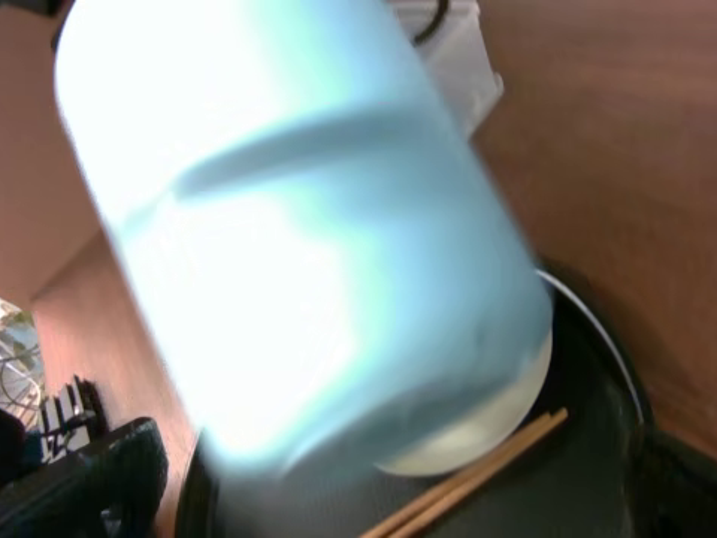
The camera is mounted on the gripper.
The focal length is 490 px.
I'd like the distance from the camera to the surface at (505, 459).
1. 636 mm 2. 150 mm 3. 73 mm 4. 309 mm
4
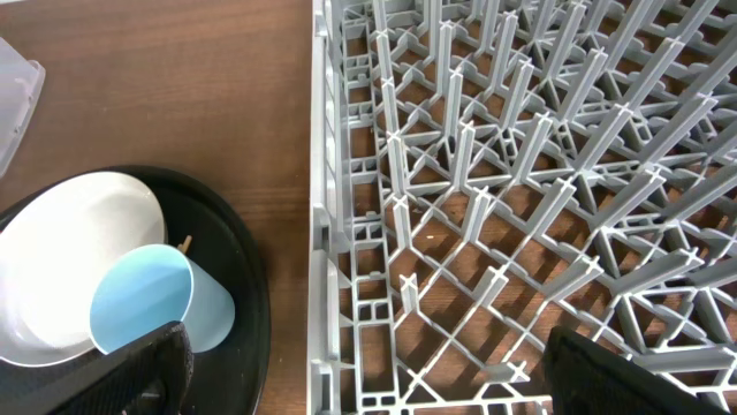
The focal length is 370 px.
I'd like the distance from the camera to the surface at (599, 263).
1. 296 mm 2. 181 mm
1
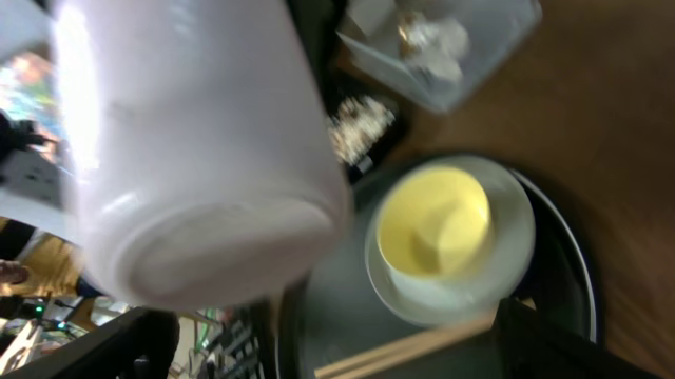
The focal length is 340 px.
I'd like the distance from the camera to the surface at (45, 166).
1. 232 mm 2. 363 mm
2
